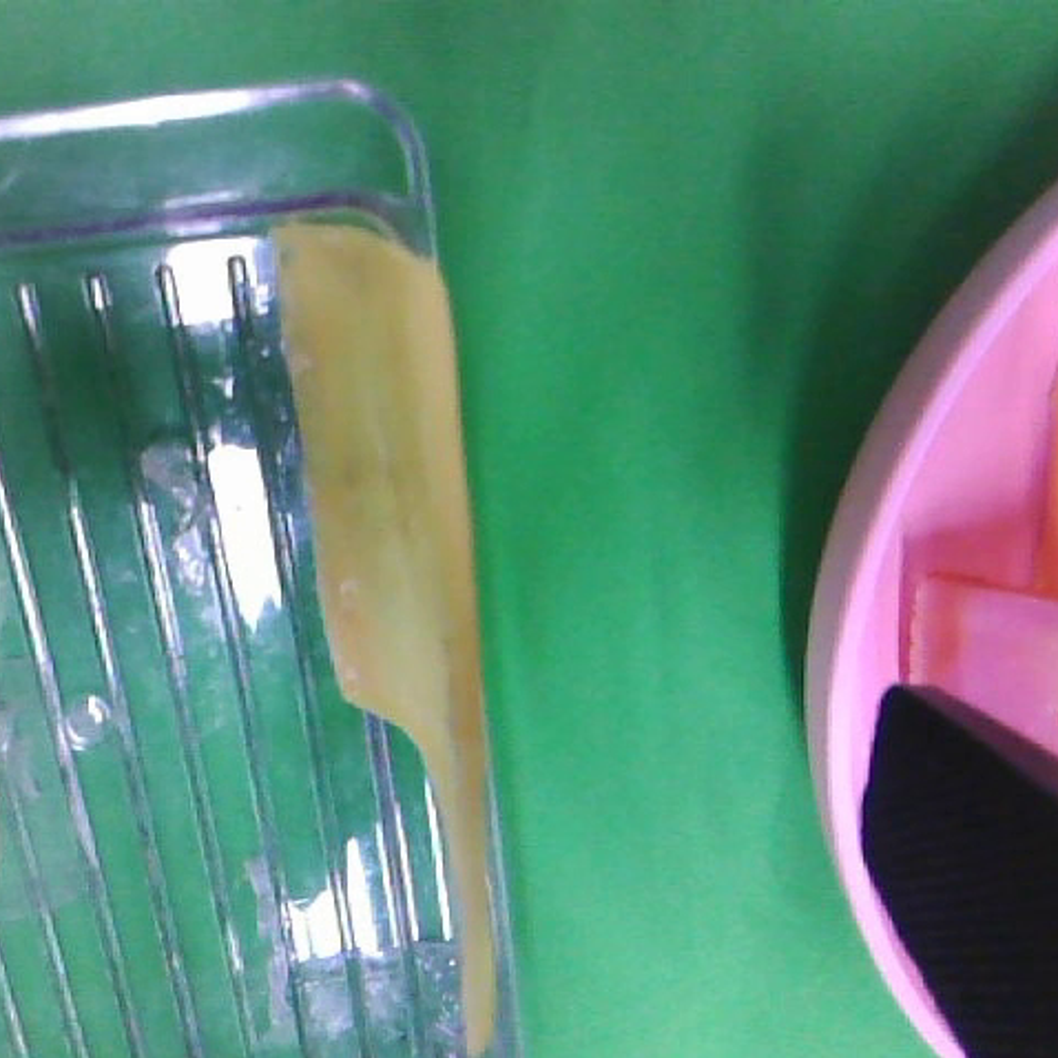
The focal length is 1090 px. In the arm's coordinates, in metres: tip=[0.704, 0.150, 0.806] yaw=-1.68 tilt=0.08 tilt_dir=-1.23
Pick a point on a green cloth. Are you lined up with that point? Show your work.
Green cloth: pixel (713, 209)
Where the gripper would land: (389, 531)
Offset right in the image ≈ 0.052 m
Offset up in the image ≈ 0.054 m
Image right, in the arm's axes = (cos(yaw), sin(yaw)) = (cos(-1.68), sin(-1.68)) = (-0.109, -0.994)
Image up, in the arm's axes = (-sin(yaw), cos(yaw)) = (0.994, -0.109)
Move = offset right × image right + offset up × image up = 0.052 × (-0.109, -0.994) + 0.054 × (0.994, -0.109) = (0.048, -0.058) m
Goal = tip + move = (0.704, 0.150) + (0.048, -0.058) = (0.752, 0.092) m
Length of the move = √(0.048² + (-0.058)²) = 0.075 m
Lined up (within 0.02 m)? 0.075 ≥ 0.02, so no
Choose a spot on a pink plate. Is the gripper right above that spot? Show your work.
Pink plate: pixel (946, 481)
Where the gripper would land: (389, 531)
Offset right in the image ≈ 0.092 m
Offset up in the image ≈ 0.011 m
Image right, in the arm's axes = (cos(yaw), sin(yaw)) = (cos(-1.68), sin(-1.68)) = (-0.109, -0.994)
Image up, in the arm's axes = (-sin(yaw), cos(yaw)) = (0.994, -0.109)
Move = offset right × image right + offset up × image up = 0.092 × (-0.109, -0.994) + 0.011 × (0.994, -0.109) = (0.001, -0.093) m
Goal = tip + move = (0.704, 0.150) + (0.001, -0.093) = (0.705, 0.057) m
Length of the move = √(0.001² + (-0.093)²) = 0.093 m
Lined up (within 0.02 m)? 0.093 ≥ 0.02, so no
